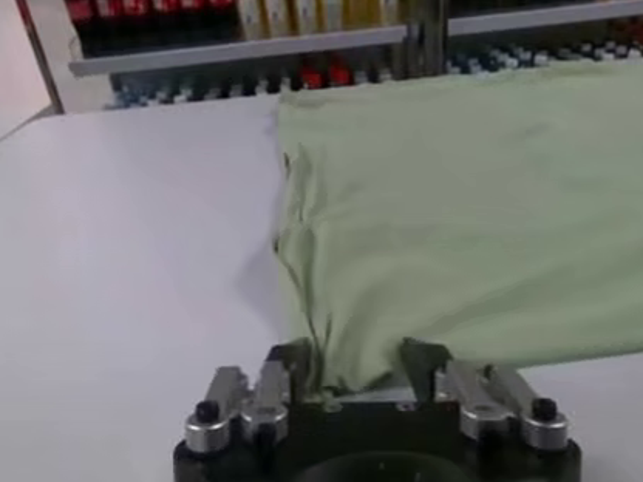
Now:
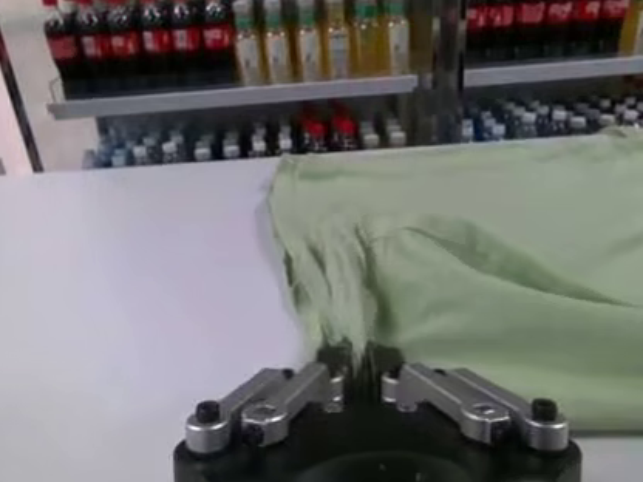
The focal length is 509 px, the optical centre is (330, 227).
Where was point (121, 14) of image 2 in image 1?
out of view
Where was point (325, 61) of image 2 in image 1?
[320, 14]
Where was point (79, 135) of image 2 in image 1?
[96, 91]
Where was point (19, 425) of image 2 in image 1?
[119, 243]
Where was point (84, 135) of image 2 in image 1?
[101, 91]
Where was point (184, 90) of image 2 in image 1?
[192, 46]
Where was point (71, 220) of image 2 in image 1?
[121, 142]
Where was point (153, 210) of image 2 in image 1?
[181, 134]
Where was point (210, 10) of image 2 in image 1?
out of view
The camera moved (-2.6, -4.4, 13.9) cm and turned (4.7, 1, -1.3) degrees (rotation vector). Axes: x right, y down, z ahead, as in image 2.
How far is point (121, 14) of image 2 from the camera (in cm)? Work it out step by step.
In image 1: out of view, so can't triangulate
Estimated depth: about 115.6 cm
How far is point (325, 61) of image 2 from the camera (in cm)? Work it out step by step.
In image 1: (320, 14)
Lens distortion: small
With the camera's turn undone = (320, 14) rotated by (-4.7, -1, 1.3) degrees = (316, 61)
Shift in x = 316 - 325 = -9 px, too small to triangulate
Estimated depth: about 124.2 cm
